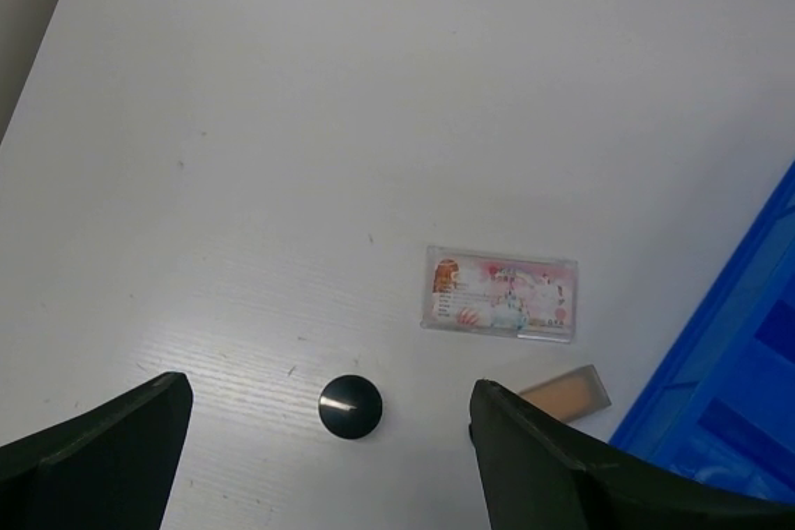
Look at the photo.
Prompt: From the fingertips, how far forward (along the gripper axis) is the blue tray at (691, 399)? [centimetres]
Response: Along where the gripper points, the separation between its tips and the blue tray at (691, 399) is 9.5 cm.

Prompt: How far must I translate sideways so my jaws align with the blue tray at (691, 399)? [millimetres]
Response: Seen from the wrist camera, the blue tray at (691, 399) is offset from the fingertips by 213 mm to the right.

